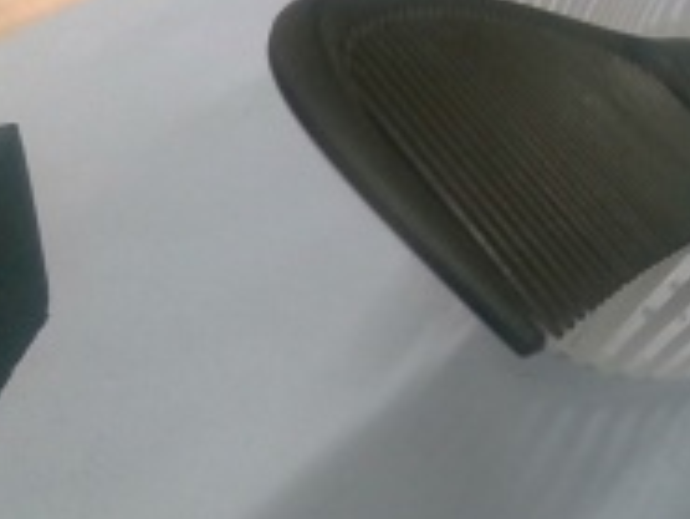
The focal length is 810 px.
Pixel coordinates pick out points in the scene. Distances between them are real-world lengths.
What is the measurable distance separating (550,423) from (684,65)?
9.2 cm

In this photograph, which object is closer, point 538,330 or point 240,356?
point 538,330

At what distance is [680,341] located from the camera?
175 mm

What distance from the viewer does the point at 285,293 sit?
218mm

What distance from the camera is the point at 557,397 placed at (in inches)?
8.08

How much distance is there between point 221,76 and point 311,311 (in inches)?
3.31

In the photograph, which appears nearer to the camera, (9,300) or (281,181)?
(9,300)

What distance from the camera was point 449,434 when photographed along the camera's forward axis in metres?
0.20

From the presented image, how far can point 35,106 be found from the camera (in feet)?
0.80

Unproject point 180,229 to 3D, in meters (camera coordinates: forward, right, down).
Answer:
(0.227, -0.045, -0.008)

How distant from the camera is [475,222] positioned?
76mm

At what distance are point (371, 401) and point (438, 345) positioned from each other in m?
0.02

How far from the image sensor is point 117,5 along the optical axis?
10.38 inches

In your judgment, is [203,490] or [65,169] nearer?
[203,490]

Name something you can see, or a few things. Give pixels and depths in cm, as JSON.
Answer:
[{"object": "black comb", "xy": [527, 162], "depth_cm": 9.1}]

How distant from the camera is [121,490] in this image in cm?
19.4

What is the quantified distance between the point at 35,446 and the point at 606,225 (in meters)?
0.16

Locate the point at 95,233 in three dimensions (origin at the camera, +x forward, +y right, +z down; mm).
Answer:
(225, -69, -7)
